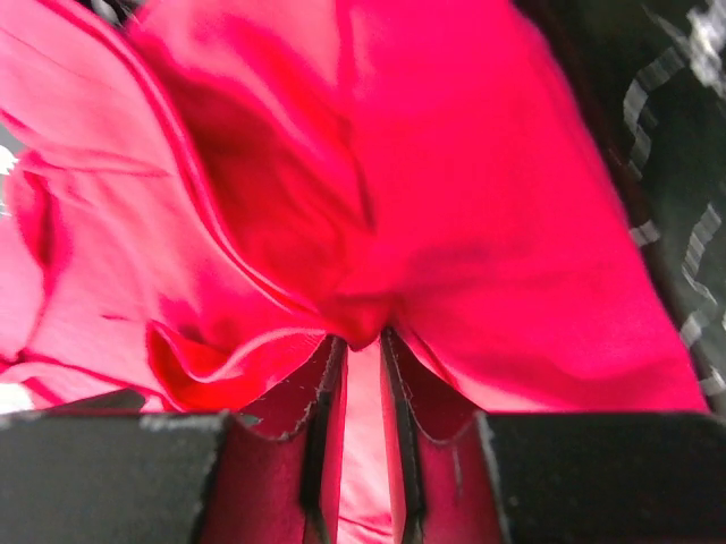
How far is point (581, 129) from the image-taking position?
9.2cm

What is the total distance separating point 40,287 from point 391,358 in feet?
0.904

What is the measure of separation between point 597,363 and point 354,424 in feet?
0.332

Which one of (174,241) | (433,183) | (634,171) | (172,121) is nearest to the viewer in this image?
(634,171)

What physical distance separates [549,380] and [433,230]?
0.185 feet

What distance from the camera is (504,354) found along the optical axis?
0.438 feet

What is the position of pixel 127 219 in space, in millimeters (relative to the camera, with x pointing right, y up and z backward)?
(-102, 24, -187)

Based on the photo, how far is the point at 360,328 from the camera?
5.69 inches

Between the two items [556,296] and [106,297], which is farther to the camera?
[106,297]

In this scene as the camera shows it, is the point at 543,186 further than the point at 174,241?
No

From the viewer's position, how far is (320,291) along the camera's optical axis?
0.145m

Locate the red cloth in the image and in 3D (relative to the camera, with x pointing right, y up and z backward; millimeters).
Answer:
(488, 204), at (30, 18, -111)

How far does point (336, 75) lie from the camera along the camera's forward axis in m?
0.108

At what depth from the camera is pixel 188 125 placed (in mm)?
137

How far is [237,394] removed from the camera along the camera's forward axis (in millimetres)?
199

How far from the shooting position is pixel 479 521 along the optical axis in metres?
0.036

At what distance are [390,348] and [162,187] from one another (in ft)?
0.364

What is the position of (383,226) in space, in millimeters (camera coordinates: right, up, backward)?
(5, 14, -127)
